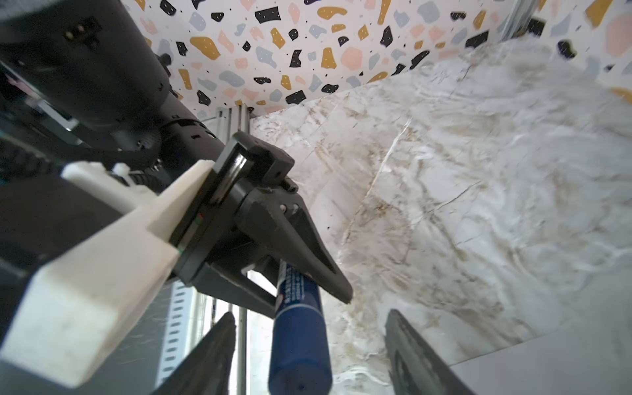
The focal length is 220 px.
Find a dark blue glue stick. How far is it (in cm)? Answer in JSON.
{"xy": [299, 358], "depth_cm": 8.3}
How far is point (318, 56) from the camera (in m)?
0.56
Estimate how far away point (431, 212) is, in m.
0.36
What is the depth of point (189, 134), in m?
0.15
